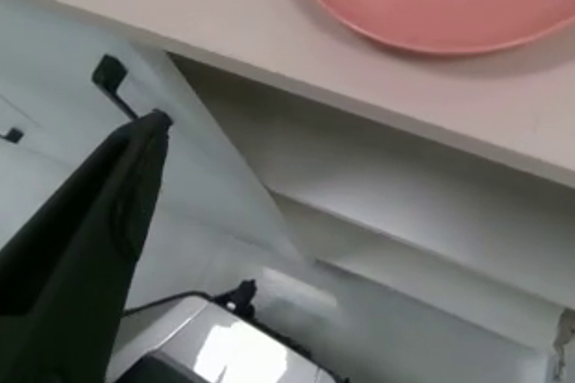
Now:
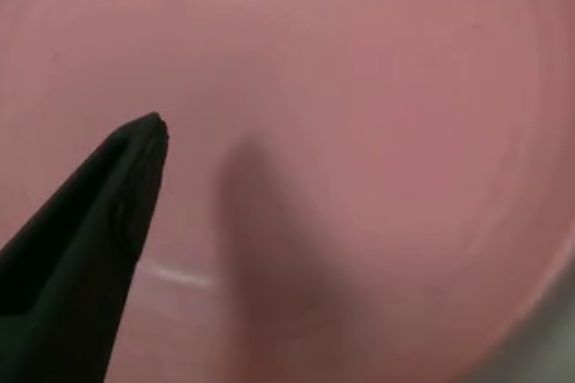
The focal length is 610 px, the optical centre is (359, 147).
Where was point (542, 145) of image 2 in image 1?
out of view
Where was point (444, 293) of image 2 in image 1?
[543, 24]
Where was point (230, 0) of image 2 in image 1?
out of view
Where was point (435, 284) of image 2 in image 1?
[539, 21]
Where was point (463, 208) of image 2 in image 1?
out of view
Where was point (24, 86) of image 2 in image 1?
out of view
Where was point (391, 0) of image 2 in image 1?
out of view
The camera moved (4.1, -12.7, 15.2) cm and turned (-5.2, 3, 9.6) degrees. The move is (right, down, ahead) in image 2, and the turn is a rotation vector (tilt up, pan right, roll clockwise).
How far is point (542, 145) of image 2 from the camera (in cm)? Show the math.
Match in image 1: out of view, so can't triangulate
Estimated depth ≈ 13.2 cm
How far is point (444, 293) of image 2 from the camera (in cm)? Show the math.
Match in image 1: (543, 24)
Lens distortion: small
Without the rotation = (543, 24) rotated by (5.2, -3, -9.6) degrees = (485, -59)
Disparity in y = -59 - 293 = -352 px
Pixels from centre = -59 - 147 = -206 px
Depth = (focal length * move down - pixels from centre * move ahead) / disparity = (610 * (-12.7) - (-206) * 15.2) / (-352) = (-7747 - (-3131.2)) / (-352) = -4615.8 / (-352) = 13.1 cm
